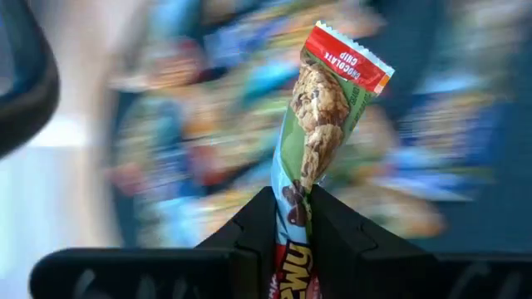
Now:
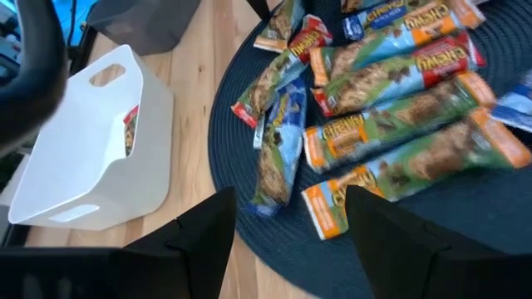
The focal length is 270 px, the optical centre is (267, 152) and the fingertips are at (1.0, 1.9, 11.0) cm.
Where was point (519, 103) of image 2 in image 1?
[411, 158]
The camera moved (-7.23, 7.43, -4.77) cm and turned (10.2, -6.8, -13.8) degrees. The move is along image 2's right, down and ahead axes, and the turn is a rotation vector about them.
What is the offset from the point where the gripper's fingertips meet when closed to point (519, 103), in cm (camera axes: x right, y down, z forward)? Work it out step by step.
Same point in image 1: (411, 158)
Lens distortion: small
Without the rotation = (411, 158) rotated by (-10.2, 6.8, 13.8) degrees = (448, 251)
Parallax in y = 251 - 103 = 148 px
Pixels from centre = 251 - 152 = 99 px
Depth = (focal length * move down - pixels from centre * move ahead) / parallax = (270 * 7.43 - 99 * (-4.77)) / 148 = (2006.1 - (-472.23)) / 148 = 2478.33 / 148 = 16.7 cm
Right of the camera: about 15.8 cm
Down from the camera: about -3.1 cm
Offset = (right, down, depth) - fingertips = (15.8, -3.1, 16.7) - (1.0, 1.9, 11.0) = (14.8, -5.0, 5.7) cm
If I closed now, would that point be between the fingertips? no
